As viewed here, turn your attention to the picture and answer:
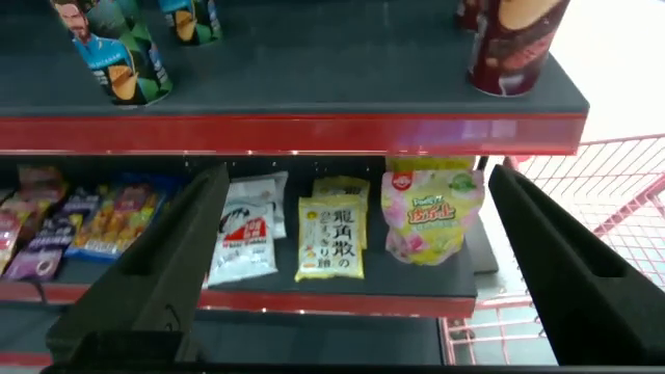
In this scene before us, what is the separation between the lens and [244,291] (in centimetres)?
65.6

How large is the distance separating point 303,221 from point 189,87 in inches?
16.15

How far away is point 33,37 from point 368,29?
19.54 inches

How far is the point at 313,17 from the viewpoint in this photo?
1.572ft

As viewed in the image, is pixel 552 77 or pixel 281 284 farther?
pixel 281 284

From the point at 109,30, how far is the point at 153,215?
55.5 cm

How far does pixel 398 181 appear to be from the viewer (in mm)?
582

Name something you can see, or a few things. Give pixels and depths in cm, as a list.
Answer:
- pink pouch (426,212): 59.3 cm
- yellow packet (333,239): 69.6 cm

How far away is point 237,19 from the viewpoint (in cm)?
49.5

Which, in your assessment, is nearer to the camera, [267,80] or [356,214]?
[267,80]

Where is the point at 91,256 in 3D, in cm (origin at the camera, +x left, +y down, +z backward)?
(49.3, 14.5, -71.0)

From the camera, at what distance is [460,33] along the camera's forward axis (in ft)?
1.357

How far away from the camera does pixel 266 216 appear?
72.1 centimetres

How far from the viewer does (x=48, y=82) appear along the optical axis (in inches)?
15.78

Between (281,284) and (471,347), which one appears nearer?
(281,284)

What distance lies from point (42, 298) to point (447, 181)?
85.5 centimetres

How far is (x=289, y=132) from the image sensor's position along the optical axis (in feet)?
1.090

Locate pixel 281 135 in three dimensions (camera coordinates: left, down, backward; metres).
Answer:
(0.045, -0.051, -0.334)
